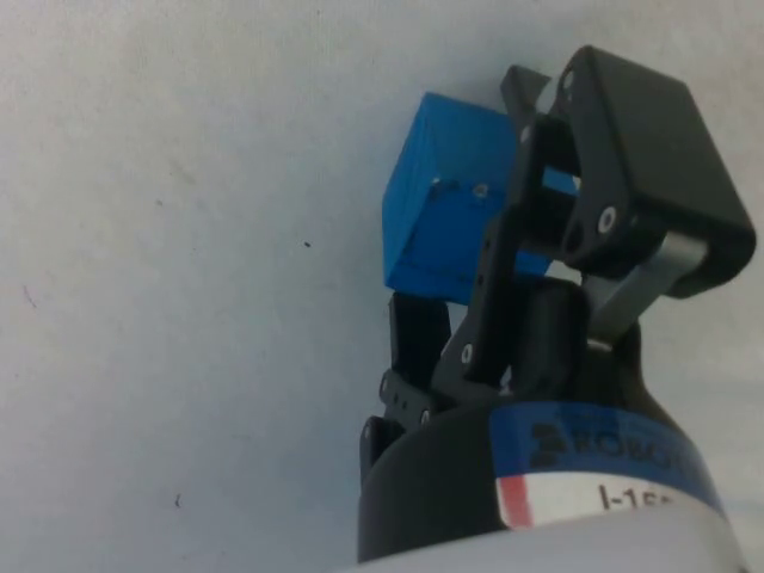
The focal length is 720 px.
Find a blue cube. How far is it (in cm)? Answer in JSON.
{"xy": [449, 182], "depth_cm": 21.4}
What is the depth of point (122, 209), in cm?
28.0
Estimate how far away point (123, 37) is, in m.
0.232
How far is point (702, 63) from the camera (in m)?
0.244
